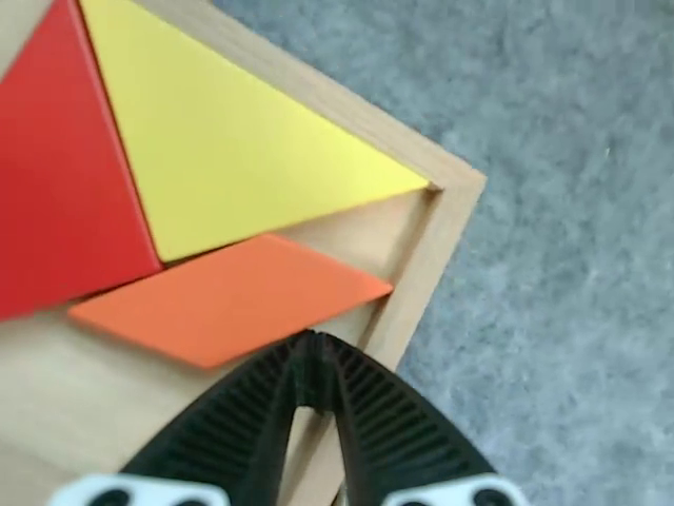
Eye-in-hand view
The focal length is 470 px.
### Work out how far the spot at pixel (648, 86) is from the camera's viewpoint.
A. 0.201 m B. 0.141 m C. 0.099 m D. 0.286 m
B

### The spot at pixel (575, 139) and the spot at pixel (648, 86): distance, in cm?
3.0 cm

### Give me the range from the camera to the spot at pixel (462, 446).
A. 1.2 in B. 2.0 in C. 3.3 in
C

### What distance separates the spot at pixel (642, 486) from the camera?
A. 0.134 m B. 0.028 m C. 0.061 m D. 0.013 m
A

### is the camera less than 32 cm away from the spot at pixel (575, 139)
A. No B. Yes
B

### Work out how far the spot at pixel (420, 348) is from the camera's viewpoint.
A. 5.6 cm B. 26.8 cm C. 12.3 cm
C

